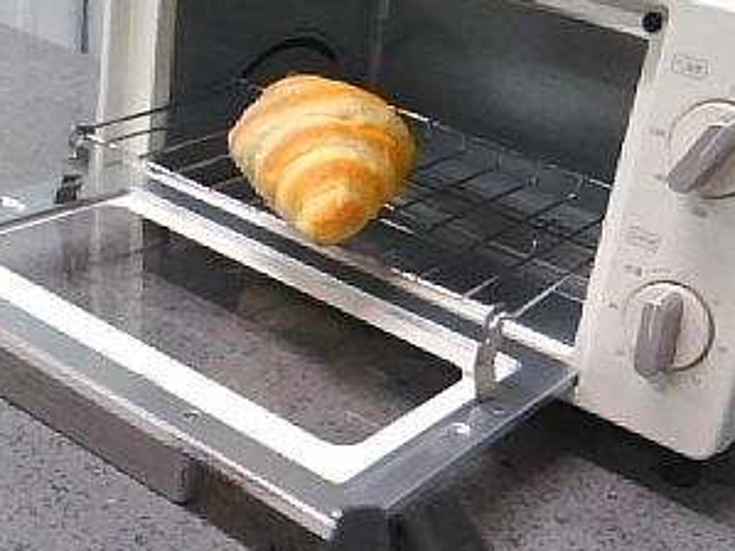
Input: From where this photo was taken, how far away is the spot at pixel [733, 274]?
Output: Approximately 45.4 cm.
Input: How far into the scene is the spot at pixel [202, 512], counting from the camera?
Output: 44.4 cm.
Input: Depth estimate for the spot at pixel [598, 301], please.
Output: Depth: 49.3 cm.
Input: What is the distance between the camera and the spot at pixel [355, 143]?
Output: About 52.4 cm from the camera.
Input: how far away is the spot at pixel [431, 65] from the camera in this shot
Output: Looks like 78.6 cm.
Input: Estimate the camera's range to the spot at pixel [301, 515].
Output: It's roughly 39.8 cm from the lens.
